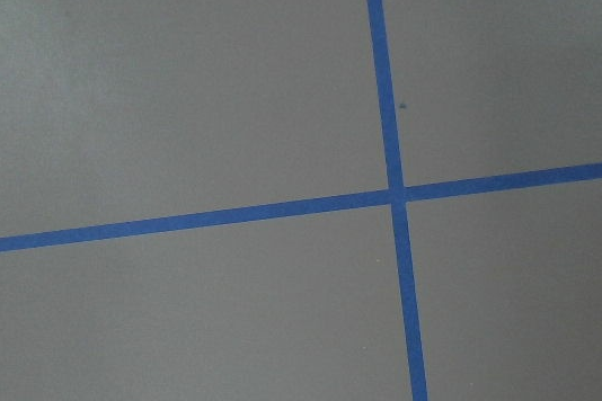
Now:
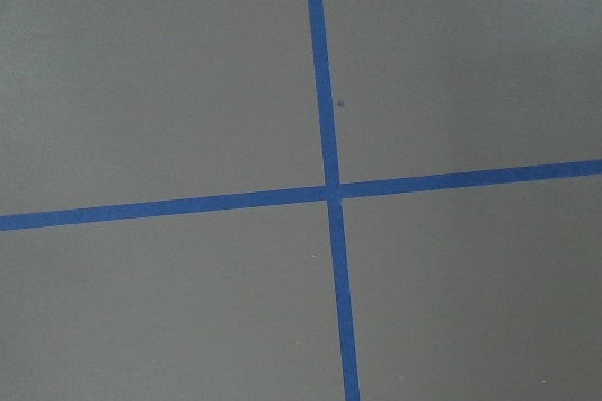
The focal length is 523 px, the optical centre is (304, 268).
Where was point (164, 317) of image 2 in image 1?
[231, 323]
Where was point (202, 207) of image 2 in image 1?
[266, 215]
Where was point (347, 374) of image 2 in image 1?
[415, 379]
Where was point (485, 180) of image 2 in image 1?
[556, 179]
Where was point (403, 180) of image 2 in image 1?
[469, 181]
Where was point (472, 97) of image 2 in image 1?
[541, 93]
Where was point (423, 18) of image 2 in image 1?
[487, 14]
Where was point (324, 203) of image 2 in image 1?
[387, 207]
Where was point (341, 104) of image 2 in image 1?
[402, 106]
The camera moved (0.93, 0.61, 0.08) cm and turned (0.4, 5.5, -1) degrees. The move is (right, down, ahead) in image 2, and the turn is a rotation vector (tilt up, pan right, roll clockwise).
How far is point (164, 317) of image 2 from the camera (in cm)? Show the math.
Same point in image 1: (231, 323)
Lens distortion: small
With the camera's turn undone = (231, 323) rotated by (-0.4, -5.5, 1) degrees = (178, 326)
Disparity in x = 178 - 164 = 14 px
Pixels from centre = 178 - 304 = -126 px
Depth = (focal length × move right - pixels from centre × move ahead) / disparity = (523 × 0.93 - (-126) × 0.08) / 14 = (486.39 - (-10.08)) / 14 = 496.47 / 14 = 35.5 cm
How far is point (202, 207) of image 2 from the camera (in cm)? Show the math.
Same point in image 1: (266, 215)
Lens distortion: small
With the camera's turn undone = (266, 215) rotated by (-0.4, -5.5, 1) degrees = (216, 217)
Disparity in x = 216 - 202 = 14 px
Pixels from centre = 216 - 304 = -88 px
Depth = (focal length × move right - pixels from centre × move ahead) / disparity = (523 × 0.93 - (-88) × 0.08) / 14 = (486.39 - (-7.04)) / 14 = 493.43 / 14 = 35.2 cm
